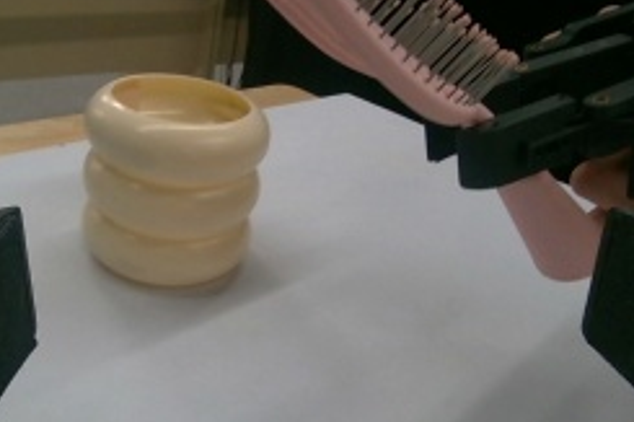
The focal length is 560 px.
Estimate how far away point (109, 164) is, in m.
0.293
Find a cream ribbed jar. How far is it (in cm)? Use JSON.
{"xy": [177, 130], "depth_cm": 27.8}
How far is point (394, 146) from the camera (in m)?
0.582
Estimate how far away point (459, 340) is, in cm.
32.8
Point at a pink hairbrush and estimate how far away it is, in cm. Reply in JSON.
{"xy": [448, 58], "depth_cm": 18.0}
